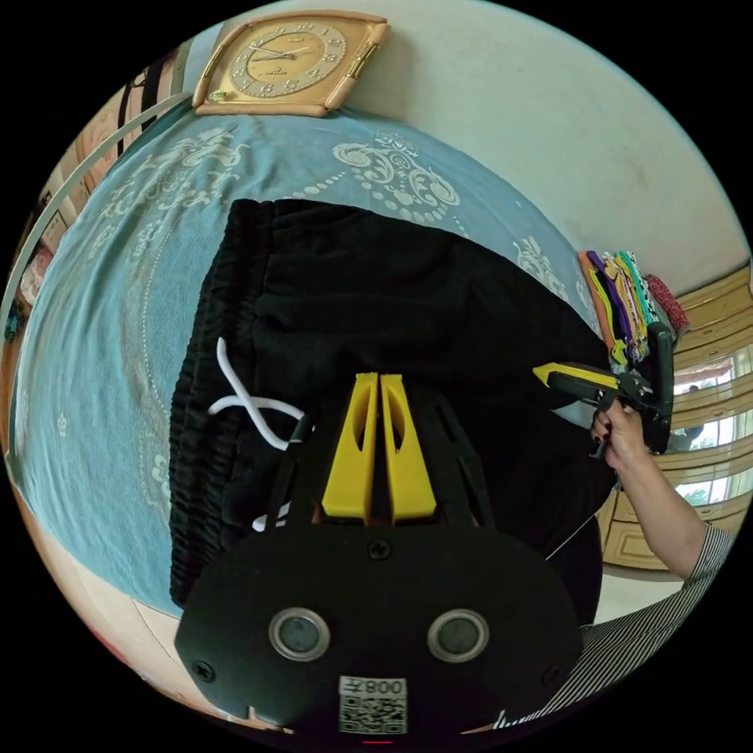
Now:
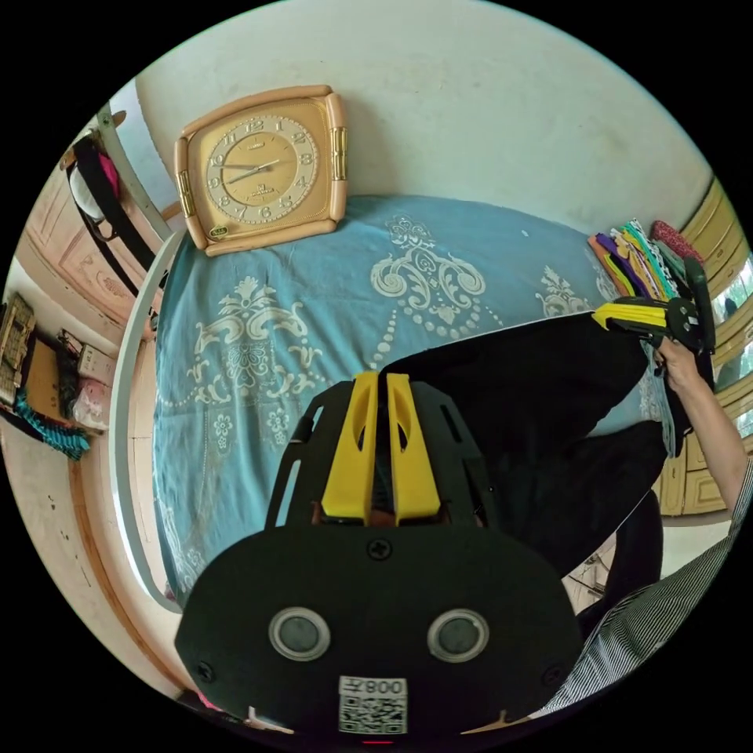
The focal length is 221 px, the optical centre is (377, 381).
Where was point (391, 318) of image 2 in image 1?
[335, 175]
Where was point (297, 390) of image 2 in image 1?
[189, 204]
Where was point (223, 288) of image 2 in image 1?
[190, 133]
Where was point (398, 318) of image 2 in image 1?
[343, 178]
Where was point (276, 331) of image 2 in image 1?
[208, 159]
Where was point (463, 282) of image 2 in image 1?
[435, 189]
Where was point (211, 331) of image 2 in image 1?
[154, 160]
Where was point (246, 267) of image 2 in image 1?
[221, 122]
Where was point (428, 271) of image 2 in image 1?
[400, 166]
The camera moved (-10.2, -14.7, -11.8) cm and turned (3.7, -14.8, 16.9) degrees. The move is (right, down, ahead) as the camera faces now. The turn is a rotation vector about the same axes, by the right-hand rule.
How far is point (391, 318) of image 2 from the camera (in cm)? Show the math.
Match in image 1: (335, 175)
Lens distortion: too large to triangulate
Depth ≈ 38.4 cm
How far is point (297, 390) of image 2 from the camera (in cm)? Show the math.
Match in image 1: (189, 204)
Lens distortion: too large to triangulate
Depth ≈ 33.8 cm
